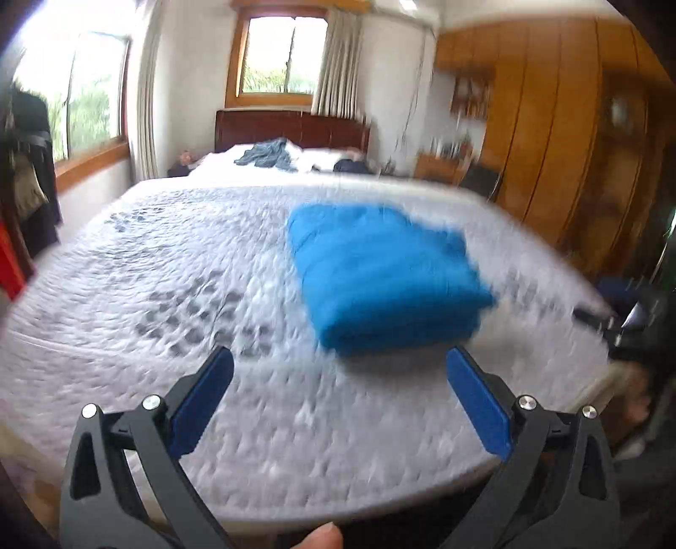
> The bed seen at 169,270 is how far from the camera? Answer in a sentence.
The estimated depth of the bed seen at 169,270 from the camera is 36.1 cm.
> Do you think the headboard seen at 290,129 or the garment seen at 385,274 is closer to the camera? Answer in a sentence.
Of the headboard seen at 290,129 and the garment seen at 385,274, nearest the camera position is the garment.
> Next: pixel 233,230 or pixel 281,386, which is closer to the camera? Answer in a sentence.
From the camera's viewpoint, the closer of pixel 233,230 and pixel 281,386 is pixel 281,386.
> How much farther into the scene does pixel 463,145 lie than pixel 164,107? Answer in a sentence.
Measured from the camera, pixel 463,145 sits behind pixel 164,107 by 80.1 cm.
